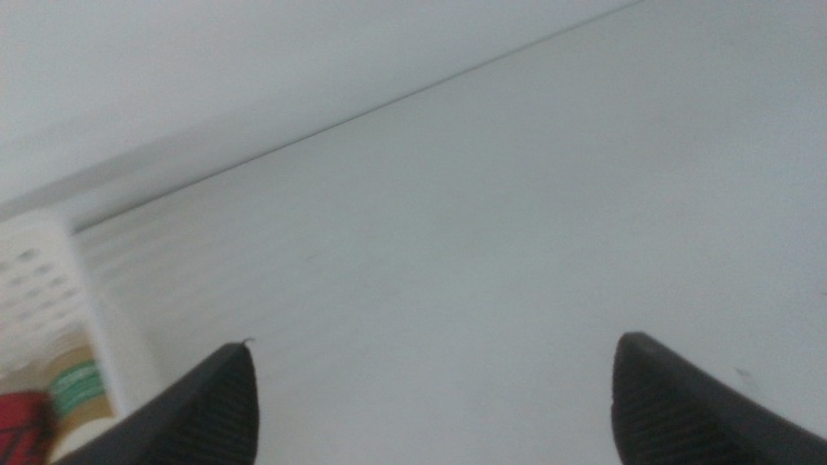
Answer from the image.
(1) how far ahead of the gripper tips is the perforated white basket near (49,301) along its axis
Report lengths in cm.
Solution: 22.2
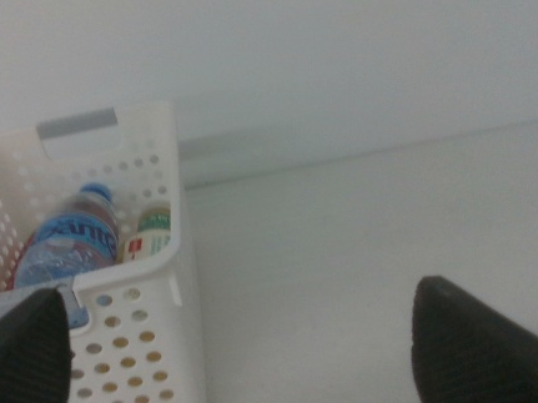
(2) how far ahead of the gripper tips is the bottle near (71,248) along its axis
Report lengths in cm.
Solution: 24.4
